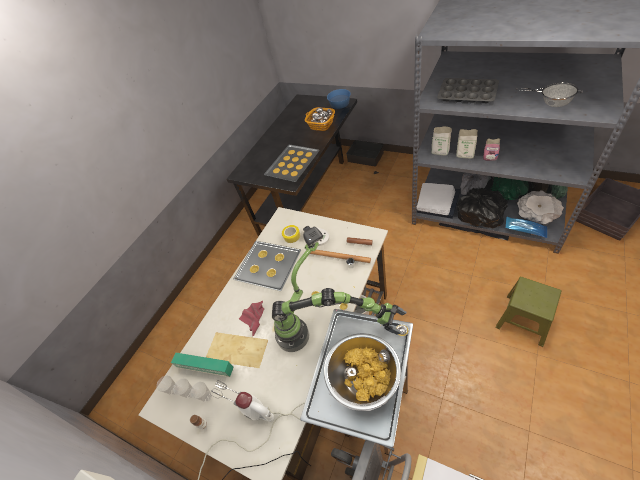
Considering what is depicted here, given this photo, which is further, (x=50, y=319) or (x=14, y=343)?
(x=50, y=319)

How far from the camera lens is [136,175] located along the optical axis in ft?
8.60

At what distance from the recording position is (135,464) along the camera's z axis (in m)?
1.77

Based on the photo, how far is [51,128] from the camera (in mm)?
2066

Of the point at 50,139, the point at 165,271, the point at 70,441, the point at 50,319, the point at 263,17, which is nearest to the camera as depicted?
the point at 70,441

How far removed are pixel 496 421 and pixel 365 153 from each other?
2.80m

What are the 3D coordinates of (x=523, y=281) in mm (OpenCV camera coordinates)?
(1340, 273, 2430)

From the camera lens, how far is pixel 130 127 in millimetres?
2498

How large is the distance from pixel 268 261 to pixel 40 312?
4.593 feet

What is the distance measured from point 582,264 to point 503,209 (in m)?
0.69

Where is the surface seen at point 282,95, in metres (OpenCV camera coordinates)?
(-0.411, -1.584, 4.045)

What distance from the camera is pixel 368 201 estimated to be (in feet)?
11.74

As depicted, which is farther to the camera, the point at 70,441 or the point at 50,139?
the point at 50,139

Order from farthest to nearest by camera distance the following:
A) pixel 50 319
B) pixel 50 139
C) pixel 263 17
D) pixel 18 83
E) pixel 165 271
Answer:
pixel 263 17
pixel 165 271
pixel 50 319
pixel 50 139
pixel 18 83

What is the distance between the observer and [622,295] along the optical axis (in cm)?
256.2

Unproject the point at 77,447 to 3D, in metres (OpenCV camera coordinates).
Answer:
(-0.943, 0.807, 1.434)

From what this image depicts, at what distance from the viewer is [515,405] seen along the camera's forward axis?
2248 mm

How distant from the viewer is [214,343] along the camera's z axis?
2.03 m

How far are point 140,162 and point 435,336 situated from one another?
243.0 centimetres

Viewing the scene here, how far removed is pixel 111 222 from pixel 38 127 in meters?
0.72

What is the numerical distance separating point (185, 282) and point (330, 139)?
70.33 inches

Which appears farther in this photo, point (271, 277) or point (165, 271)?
point (165, 271)

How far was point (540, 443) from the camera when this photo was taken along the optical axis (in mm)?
2104
